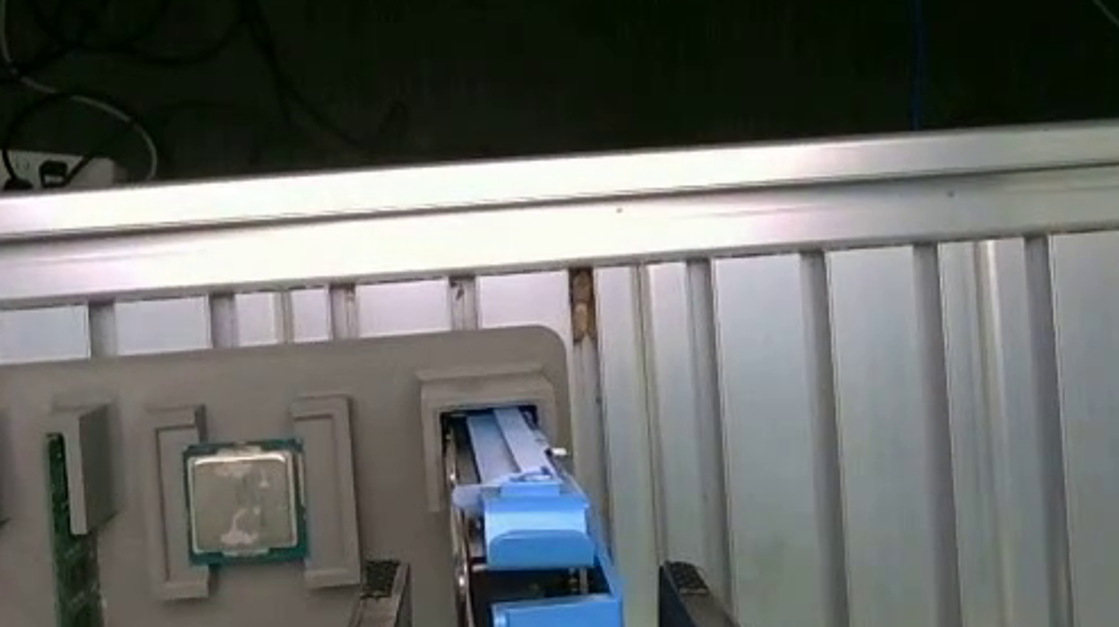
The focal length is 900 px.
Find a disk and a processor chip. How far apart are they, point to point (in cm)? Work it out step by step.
Disk: at (533, 567), depth ~ 14.5 cm
Processor chip: at (243, 499), depth ~ 27.4 cm
Difference in the image plane ~ 8.6 cm
Depth difference = 27.4 - 14.5 = 12.9 cm
Distance = sqrt(difference in the image plane**2 + depth difference**2) = sqrt(8.6**2 + 12.9**2) = 15.5 cm
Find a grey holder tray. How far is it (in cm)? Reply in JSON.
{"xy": [363, 379], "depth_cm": 28.8}
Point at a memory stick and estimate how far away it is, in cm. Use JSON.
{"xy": [69, 567], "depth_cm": 26.4}
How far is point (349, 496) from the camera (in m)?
0.278
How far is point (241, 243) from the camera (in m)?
0.297
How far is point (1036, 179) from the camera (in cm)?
30.7
